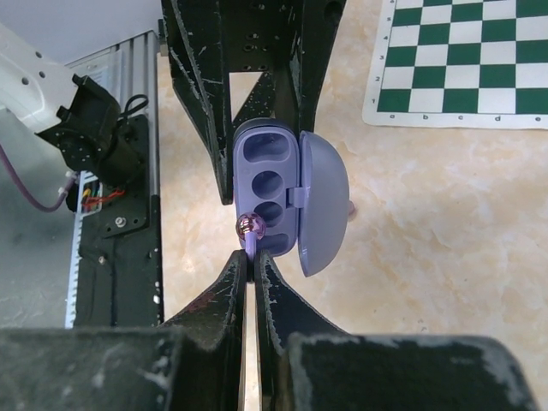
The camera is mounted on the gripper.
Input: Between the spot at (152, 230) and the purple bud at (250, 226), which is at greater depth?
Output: the spot at (152, 230)
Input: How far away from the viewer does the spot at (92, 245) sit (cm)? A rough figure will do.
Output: 48 centimetres
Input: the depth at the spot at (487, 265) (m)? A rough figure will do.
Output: 0.35 metres
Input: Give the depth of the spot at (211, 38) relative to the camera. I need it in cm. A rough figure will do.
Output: 14 centimetres
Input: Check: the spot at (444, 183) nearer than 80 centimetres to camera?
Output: yep
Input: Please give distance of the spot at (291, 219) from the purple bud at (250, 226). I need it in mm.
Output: 20 millimetres
